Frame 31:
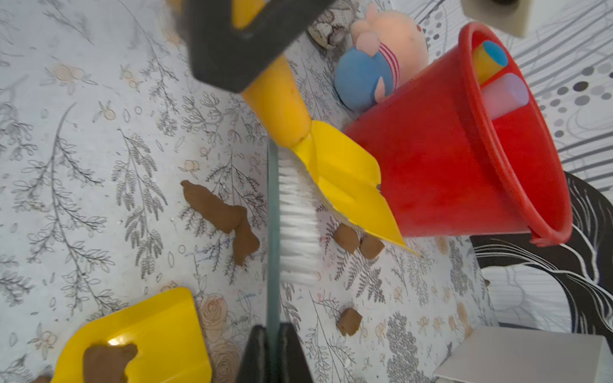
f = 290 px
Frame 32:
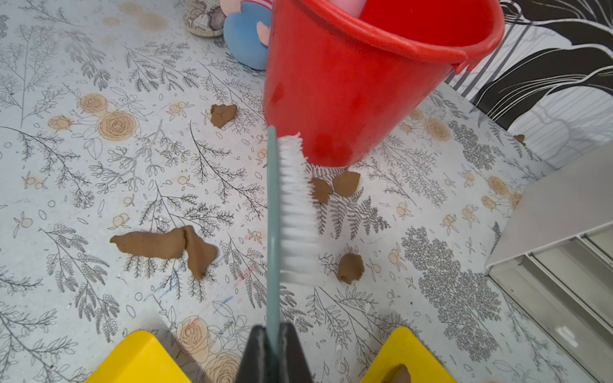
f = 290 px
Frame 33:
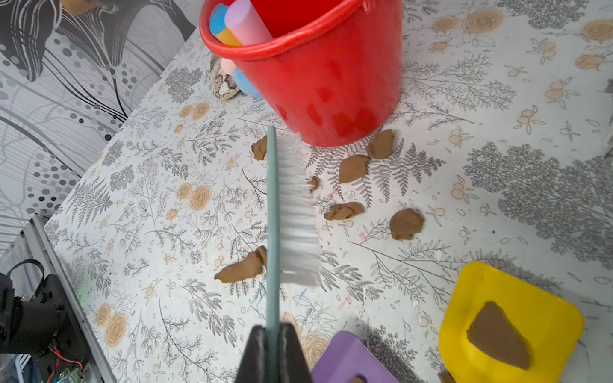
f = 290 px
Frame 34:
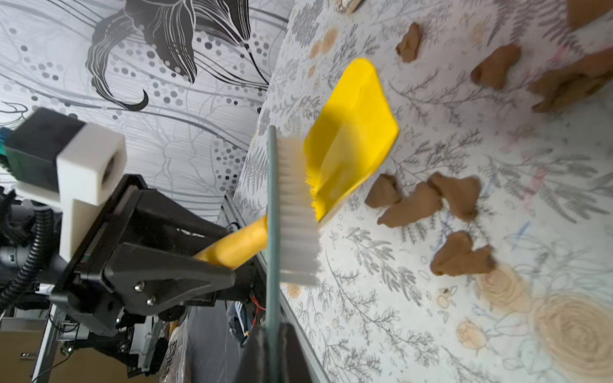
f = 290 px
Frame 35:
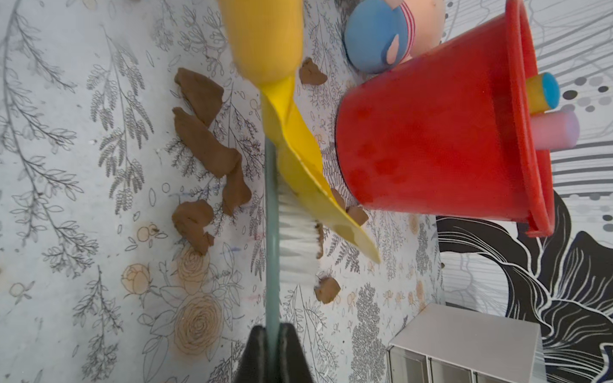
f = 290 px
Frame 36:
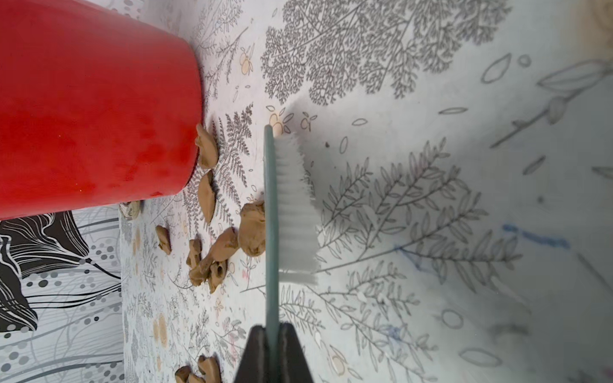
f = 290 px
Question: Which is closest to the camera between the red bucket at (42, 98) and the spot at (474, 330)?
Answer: the spot at (474, 330)

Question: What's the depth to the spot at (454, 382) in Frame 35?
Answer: 14.9 inches

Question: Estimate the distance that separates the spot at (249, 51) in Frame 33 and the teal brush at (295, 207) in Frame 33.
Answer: 6.3 inches

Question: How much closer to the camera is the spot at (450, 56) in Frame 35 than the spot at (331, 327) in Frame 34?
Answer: 2.7 inches

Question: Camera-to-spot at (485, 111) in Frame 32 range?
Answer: 21.6 inches

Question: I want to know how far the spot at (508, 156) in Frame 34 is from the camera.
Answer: 8.8 inches

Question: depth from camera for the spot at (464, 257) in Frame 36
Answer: 4.0 inches

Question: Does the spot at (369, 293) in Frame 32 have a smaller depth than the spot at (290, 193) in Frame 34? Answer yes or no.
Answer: no

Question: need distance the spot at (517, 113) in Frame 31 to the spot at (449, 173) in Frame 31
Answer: 7.1 inches

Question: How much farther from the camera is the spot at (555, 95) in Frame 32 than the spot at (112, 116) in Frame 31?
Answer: 10.5 inches

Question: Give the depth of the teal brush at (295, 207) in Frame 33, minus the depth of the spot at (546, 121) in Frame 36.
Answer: 1.3 inches

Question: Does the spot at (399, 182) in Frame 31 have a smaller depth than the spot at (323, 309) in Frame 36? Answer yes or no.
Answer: no

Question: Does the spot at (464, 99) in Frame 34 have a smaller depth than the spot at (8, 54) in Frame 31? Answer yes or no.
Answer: no

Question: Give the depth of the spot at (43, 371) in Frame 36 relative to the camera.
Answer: 22.2 inches

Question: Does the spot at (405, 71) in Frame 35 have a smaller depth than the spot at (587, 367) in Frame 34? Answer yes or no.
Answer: no

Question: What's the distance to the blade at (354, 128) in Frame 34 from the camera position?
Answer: 5.7 inches

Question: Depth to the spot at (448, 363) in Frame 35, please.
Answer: 15.0 inches

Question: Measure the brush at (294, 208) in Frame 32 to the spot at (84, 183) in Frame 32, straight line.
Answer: 10.0 inches

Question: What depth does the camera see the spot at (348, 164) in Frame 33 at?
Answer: 14.0 inches

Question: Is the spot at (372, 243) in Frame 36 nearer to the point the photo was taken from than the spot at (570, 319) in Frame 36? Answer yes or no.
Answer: no

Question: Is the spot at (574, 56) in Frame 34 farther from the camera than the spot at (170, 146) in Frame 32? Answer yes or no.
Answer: no

